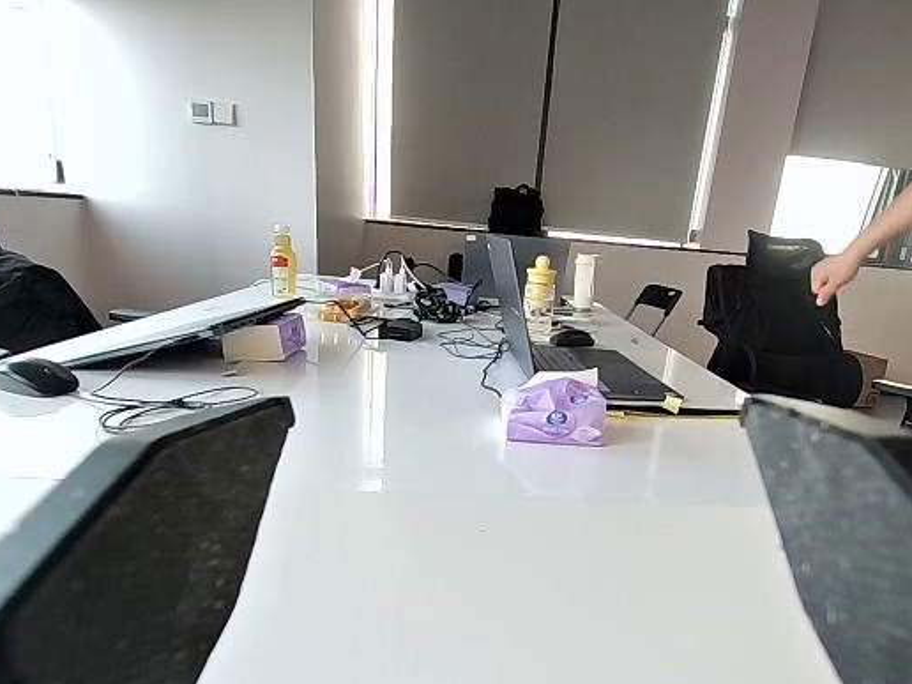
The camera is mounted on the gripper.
Operator: Not the length, the width: how wide is the purple tissue pack at pixel (555, 409)?
Robot: 8.1 centimetres
Operator: Along whichever side is longest, how long is the purple tissue pack at pixel (555, 409)?
Robot: 11.9 centimetres
